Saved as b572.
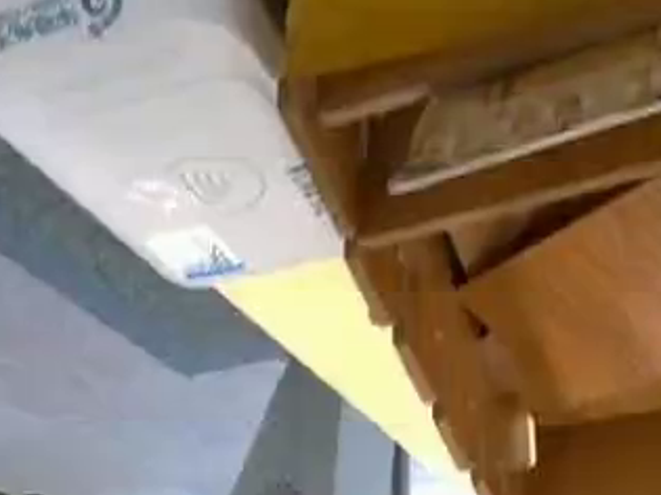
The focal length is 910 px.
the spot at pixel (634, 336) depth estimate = 257mm
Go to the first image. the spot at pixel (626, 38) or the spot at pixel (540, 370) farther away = the spot at pixel (540, 370)
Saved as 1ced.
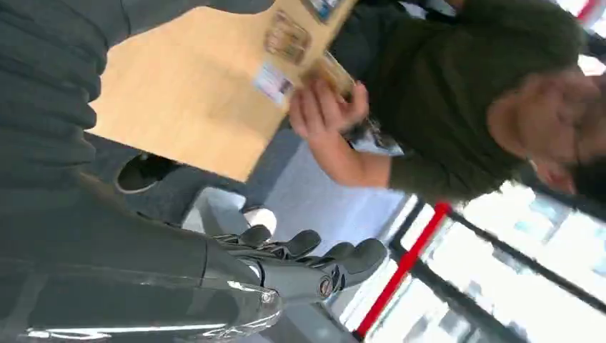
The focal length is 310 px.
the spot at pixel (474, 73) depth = 666mm
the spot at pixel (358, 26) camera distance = 899mm
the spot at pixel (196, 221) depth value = 1540mm
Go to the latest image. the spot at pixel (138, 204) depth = 1348mm
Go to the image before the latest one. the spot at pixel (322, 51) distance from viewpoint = 207mm
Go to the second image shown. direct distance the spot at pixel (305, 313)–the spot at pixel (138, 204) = 853mm
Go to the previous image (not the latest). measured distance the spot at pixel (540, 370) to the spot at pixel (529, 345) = 12mm
